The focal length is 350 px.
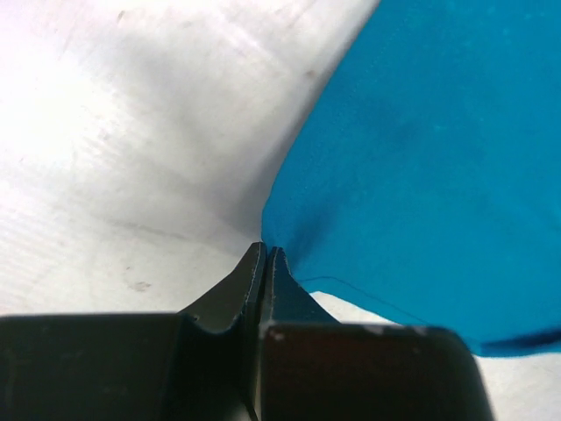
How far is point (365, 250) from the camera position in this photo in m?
0.20

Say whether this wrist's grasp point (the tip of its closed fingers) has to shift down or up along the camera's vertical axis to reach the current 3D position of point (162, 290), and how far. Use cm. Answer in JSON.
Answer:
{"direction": "down", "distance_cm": 2.2}

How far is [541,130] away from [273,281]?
0.18 metres

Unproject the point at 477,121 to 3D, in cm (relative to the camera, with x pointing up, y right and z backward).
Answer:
(4.8, 10.2, -17.5)

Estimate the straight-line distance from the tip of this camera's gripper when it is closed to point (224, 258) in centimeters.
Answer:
3.7

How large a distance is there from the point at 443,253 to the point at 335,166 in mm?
100

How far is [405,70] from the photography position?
0.15 meters

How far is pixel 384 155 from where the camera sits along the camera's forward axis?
0.561ft

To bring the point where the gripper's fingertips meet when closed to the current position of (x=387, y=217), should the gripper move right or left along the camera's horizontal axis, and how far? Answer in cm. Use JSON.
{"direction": "right", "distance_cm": 6.5}

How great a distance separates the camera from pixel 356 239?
0.625 ft

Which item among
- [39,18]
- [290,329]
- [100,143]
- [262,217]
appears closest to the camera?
[290,329]

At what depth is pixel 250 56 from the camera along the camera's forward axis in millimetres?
138

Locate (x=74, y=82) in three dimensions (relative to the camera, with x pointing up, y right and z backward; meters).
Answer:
(0.050, -0.076, -0.128)

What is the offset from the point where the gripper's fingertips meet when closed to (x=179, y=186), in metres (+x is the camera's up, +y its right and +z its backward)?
(0.030, -0.040, -0.006)

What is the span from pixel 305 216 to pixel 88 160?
101 mm

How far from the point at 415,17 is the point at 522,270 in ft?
0.63

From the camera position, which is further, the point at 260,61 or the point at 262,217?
the point at 262,217

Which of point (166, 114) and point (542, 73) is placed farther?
point (542, 73)

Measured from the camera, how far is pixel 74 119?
0.13m

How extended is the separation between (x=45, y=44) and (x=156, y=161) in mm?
55

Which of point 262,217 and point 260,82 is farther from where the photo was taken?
point 262,217

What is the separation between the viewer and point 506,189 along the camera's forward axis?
20.1cm

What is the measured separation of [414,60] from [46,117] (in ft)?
0.51

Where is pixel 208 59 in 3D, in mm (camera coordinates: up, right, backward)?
(61, -28, -135)

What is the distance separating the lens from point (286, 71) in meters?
0.14

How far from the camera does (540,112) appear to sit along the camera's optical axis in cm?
18.2

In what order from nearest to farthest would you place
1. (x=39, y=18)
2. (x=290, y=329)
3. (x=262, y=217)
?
(x=290, y=329) → (x=39, y=18) → (x=262, y=217)
